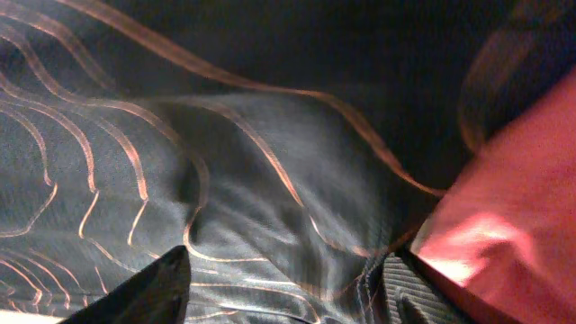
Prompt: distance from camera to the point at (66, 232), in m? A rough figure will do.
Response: The camera is 0.11 m from the point at (66, 232).

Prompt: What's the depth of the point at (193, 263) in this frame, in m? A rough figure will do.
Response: That's 0.11 m.

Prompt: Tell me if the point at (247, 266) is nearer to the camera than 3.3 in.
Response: nope

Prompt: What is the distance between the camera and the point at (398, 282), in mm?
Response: I'd say 84 mm.

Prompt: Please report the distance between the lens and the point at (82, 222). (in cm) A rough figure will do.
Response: The depth is 11 cm.

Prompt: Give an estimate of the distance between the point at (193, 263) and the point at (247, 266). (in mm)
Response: ~22 mm

